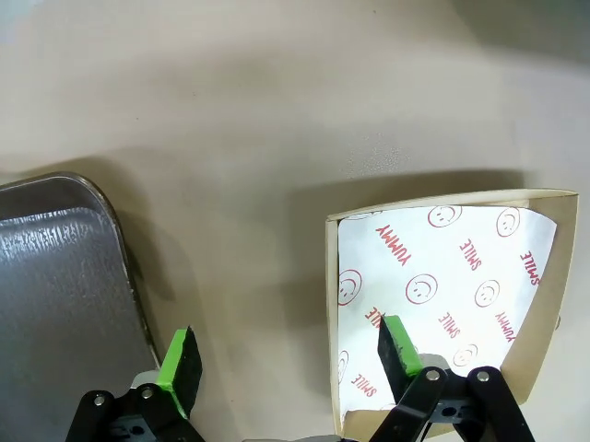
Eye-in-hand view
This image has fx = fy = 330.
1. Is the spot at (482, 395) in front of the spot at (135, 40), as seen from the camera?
yes
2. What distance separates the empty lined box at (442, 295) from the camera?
0.164 meters
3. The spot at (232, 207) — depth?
0.152 meters
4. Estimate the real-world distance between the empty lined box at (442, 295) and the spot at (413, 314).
0.019 meters
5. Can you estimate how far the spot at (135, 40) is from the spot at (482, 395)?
0.198 meters
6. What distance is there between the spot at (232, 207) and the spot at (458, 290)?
0.126 meters
